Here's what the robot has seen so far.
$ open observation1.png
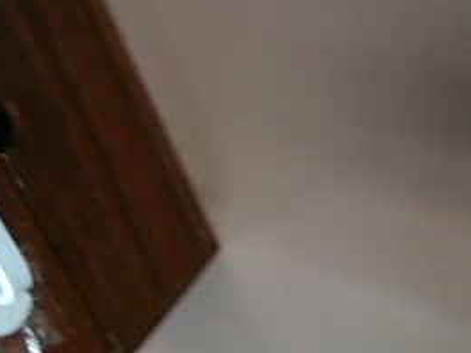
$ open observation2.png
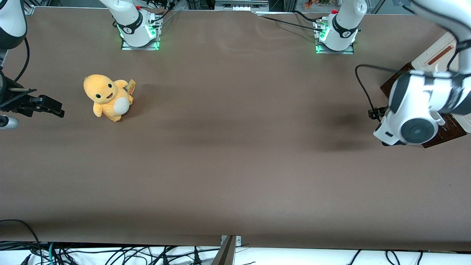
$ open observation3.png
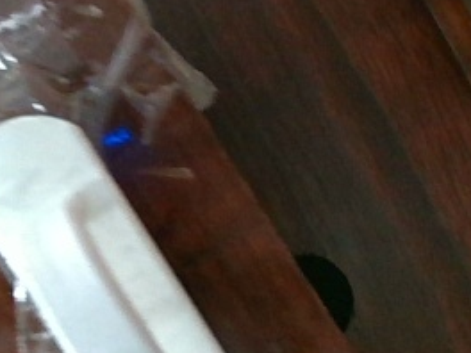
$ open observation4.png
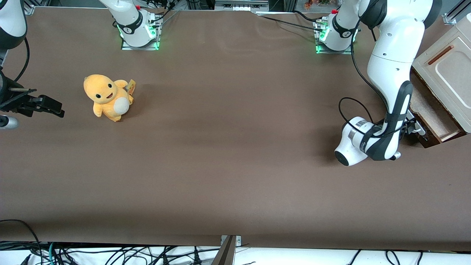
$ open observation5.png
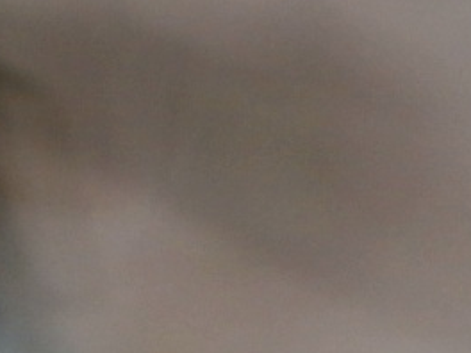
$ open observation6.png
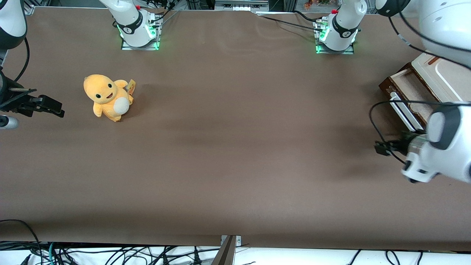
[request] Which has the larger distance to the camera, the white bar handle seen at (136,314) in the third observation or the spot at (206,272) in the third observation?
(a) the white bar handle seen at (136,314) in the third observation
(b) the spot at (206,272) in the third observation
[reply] (b) the spot at (206,272) in the third observation
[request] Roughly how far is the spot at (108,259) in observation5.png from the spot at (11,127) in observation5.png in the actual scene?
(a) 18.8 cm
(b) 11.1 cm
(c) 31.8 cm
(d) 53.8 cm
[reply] (b) 11.1 cm
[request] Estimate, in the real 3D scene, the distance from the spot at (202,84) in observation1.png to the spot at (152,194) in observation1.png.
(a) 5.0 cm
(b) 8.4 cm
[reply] (b) 8.4 cm
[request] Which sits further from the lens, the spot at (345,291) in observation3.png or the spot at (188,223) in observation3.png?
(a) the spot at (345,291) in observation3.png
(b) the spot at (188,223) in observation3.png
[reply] (a) the spot at (345,291) in observation3.png
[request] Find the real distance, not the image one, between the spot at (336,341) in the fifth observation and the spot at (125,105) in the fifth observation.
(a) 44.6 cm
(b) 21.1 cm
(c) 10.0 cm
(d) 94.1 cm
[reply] (b) 21.1 cm
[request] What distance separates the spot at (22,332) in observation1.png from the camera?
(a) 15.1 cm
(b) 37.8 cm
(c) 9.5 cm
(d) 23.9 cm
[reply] (b) 37.8 cm
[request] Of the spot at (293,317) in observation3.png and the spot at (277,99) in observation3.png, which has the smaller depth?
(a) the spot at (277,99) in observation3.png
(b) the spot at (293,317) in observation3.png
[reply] (b) the spot at (293,317) in observation3.png
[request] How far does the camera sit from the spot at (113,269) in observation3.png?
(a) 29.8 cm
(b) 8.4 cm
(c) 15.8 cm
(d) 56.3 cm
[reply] (c) 15.8 cm
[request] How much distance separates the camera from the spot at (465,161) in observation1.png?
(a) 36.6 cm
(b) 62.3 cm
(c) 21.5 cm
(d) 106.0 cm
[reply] (a) 36.6 cm
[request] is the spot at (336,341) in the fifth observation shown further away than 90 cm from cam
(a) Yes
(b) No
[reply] (b) No
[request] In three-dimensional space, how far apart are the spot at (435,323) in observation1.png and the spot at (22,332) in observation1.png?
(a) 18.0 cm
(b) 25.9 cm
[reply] (b) 25.9 cm
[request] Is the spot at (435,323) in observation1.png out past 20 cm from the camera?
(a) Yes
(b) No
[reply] (a) Yes
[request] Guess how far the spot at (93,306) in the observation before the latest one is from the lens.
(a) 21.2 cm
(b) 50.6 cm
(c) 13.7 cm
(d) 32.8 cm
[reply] (b) 50.6 cm
